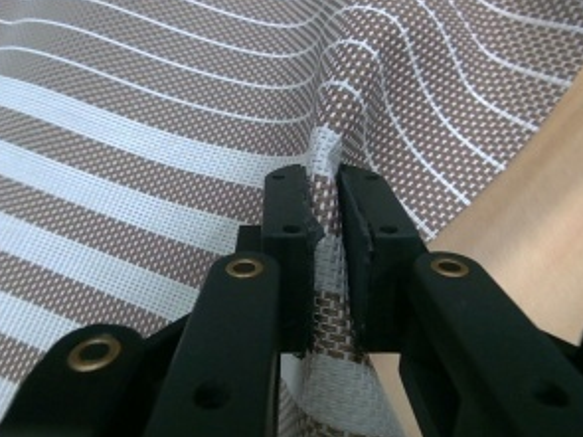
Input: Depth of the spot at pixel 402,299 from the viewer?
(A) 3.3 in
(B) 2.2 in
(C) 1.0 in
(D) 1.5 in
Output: A
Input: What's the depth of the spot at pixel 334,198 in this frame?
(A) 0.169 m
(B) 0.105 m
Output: B
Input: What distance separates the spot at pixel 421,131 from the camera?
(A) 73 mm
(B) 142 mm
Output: B
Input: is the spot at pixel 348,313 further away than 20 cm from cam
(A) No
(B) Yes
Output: A
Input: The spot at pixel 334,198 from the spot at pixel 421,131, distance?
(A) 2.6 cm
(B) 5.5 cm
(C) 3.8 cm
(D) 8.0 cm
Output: B
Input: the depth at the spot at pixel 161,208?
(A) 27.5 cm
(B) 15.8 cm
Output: B
